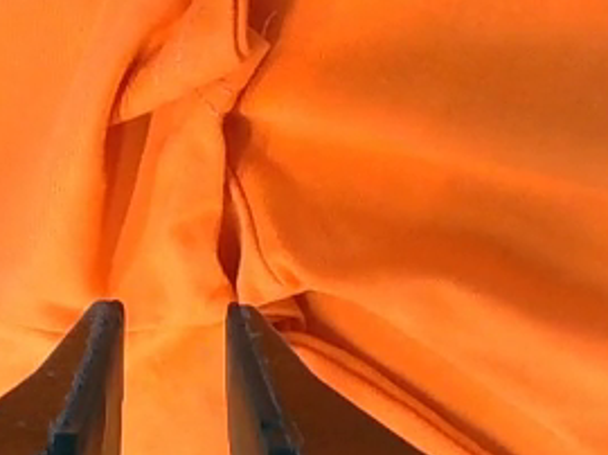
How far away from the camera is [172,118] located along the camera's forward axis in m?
0.206

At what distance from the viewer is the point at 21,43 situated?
237 millimetres

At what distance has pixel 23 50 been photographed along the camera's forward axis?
0.237m

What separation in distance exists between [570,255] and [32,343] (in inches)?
5.88

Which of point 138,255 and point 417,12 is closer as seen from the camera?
point 417,12

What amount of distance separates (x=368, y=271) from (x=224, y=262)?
0.126 ft

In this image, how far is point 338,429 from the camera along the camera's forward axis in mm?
92

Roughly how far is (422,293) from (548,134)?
41mm

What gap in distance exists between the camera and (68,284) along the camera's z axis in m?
0.226

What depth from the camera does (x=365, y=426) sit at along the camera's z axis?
94 mm

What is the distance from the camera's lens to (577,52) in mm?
169

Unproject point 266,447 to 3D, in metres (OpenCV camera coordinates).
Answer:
(-0.004, 0.024, 0.096)

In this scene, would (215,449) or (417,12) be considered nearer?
(417,12)

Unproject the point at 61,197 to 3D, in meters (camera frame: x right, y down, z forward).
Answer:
(-0.060, -0.007, 0.212)

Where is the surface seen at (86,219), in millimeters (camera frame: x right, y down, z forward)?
(-54, -2, 215)

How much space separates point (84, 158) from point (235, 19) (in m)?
0.053

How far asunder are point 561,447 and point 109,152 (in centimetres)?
12.0

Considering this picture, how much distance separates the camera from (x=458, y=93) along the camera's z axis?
0.181 metres

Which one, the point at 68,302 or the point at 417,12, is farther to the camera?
the point at 68,302

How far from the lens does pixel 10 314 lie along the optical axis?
245 mm

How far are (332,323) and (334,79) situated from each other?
2.23 inches
